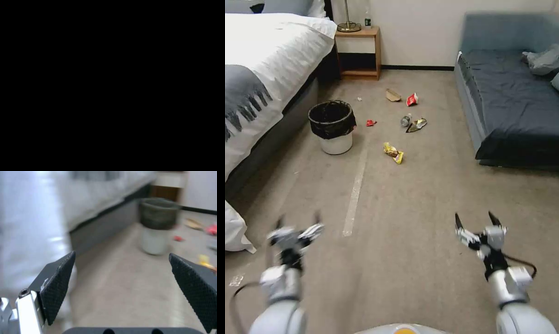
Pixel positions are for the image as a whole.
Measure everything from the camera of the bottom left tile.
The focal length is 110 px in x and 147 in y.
What is the depth value of the can at pixel [158, 225]? Report lengths in cm.
68.4 cm
Which of these is closer to the viewer: pixel [160, 228] or pixel [193, 191]?
pixel [160, 228]
Not the pixel distance, the real one: how far is the can at pixel [158, 225] from pixel [160, 228]? Report lengths in cm.
1.7 cm
Is pixel [160, 289] less than 120 cm out from the lens? Answer yes or no.
yes
I want to know how far pixel [122, 229] is from the camera. Report lengths in cm.
110.1 cm
